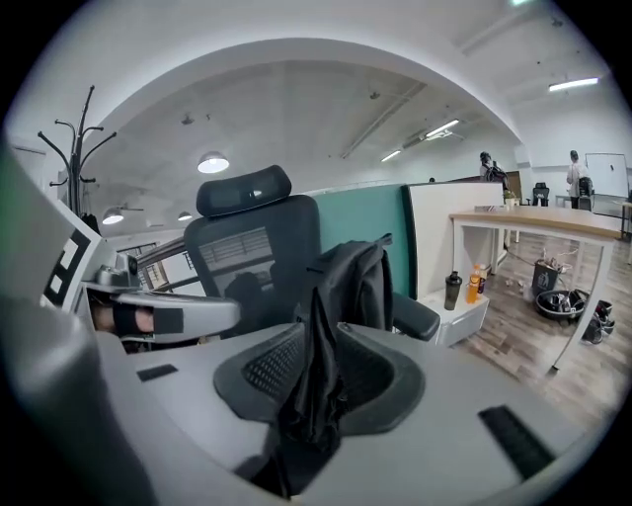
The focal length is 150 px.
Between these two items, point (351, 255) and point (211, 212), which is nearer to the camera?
point (351, 255)

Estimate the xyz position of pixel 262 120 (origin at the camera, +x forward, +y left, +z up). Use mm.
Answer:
(2588, 1302, 2957)

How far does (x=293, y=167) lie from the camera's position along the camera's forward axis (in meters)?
4.841

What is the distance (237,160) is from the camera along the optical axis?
11.863 ft

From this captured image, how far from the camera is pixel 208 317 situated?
0.096 m

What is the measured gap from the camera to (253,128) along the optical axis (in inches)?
108.36

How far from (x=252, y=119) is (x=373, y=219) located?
3.678 metres

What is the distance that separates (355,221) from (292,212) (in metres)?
0.311

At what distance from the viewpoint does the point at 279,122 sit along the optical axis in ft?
9.307

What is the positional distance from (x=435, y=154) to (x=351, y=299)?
612.1 centimetres

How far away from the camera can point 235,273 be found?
475 mm

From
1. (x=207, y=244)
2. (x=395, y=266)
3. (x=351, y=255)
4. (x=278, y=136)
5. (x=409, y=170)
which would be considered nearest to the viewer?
(x=351, y=255)

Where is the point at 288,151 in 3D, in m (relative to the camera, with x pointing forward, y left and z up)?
(4.131, 0.984, 3.141)

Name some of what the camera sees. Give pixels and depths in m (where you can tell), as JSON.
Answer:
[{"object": "bag", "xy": [355, 281], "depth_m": 0.214}, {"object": "coat rack", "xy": [74, 180]}]

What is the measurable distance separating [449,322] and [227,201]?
1.166 metres

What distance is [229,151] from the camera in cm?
314.7

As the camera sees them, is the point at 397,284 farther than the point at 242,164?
No

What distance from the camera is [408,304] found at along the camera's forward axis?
0.907 feet
